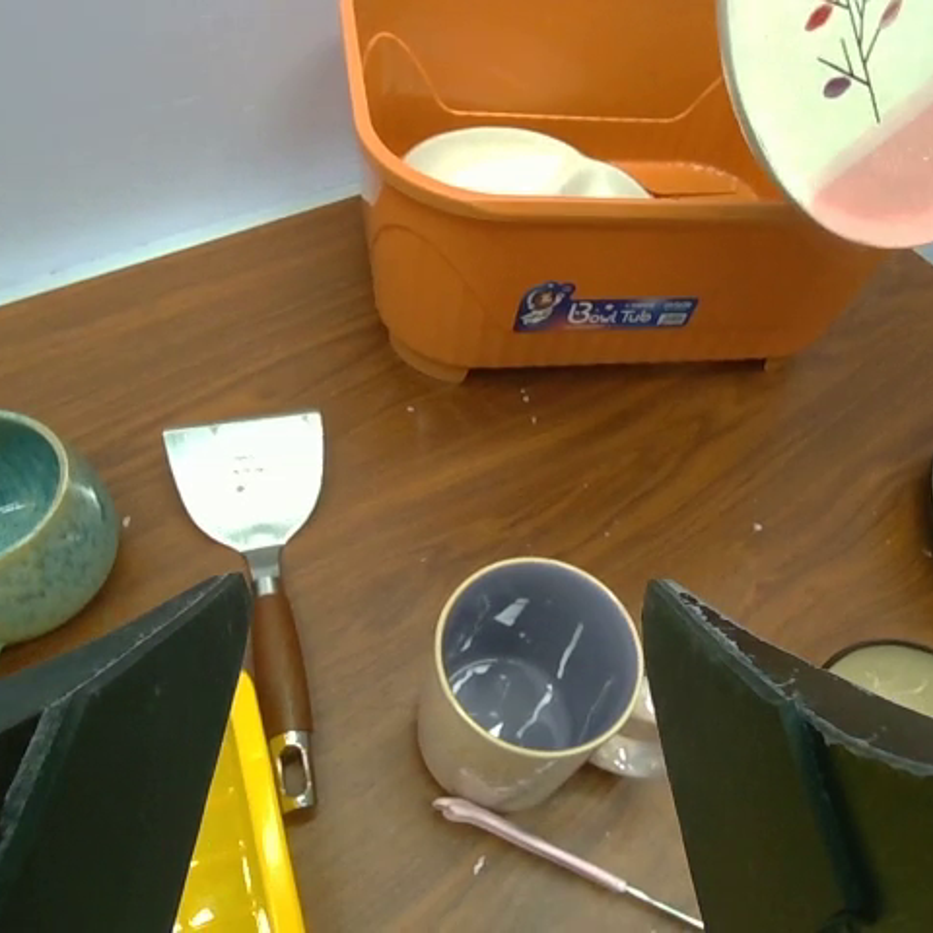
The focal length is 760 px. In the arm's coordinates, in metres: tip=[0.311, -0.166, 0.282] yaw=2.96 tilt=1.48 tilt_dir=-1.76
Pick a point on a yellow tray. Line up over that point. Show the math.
Yellow tray: at (241, 883)
Where the gripper would land: (402, 851)
Gap right in the image ≈ -0.073 m
Gap up in the image ≈ -0.016 m
Image right, in the arm's axes = (cos(yaw), sin(yaw)) = (cos(2.96), sin(2.96)) = (-0.984, 0.181)
Image up, in the arm's axes = (-sin(yaw), cos(yaw)) = (-0.181, -0.984)
Move = gap right × image right + gap up × image up = -0.073 × (-0.984, 0.181) + (-0.016) × (-0.181, -0.984) = (0.075, 0.003) m
New position = tip + move = (0.311, -0.166) + (0.075, 0.003) = (0.386, -0.163) m
Distance to move = √(0.075² + 0.003²) = 0.075 m
Already lined up (within 0.02 m)? 0.075 ≥ 0.02, so no
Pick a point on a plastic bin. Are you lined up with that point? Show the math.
Plastic bin: at (716, 271)
Where the gripper would land: (402, 851)
Gap right in the image ≈ 0.169 m
Gap up in the image ≈ 0.304 m
Image right, in the arm's axes = (cos(yaw), sin(yaw)) = (cos(2.96), sin(2.96)) = (-0.984, 0.181)
Image up, in the arm's axes = (-sin(yaw), cos(yaw)) = (-0.181, -0.984)
Move = gap right × image right + gap up × image up = 0.169 × (-0.984, 0.181) + 0.304 × (-0.181, -0.984) = (-0.221, -0.269) m
New position = tip + move = (0.311, -0.166) + (-0.221, -0.269) = (0.090, -0.435) m
Distance to move = √((-0.221)² + (-0.269)²) = 0.348 m
Lined up (within 0.02 m)? 0.348 ≥ 0.02, so no
